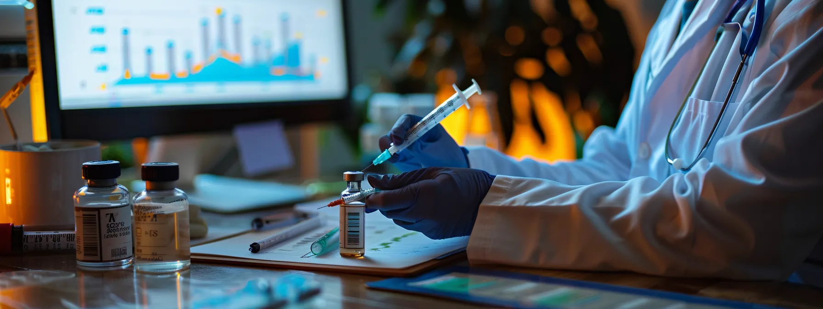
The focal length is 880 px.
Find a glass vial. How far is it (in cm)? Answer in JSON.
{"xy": [161, 221], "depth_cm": 73.3}
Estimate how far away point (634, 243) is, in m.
0.759
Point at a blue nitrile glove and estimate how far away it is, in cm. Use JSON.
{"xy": [431, 198], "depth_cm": 78.4}
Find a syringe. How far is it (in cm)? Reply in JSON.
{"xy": [431, 120], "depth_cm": 84.5}
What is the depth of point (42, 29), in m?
0.923
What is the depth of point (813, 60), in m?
0.787
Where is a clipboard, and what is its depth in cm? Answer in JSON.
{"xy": [376, 260], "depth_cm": 77.1}
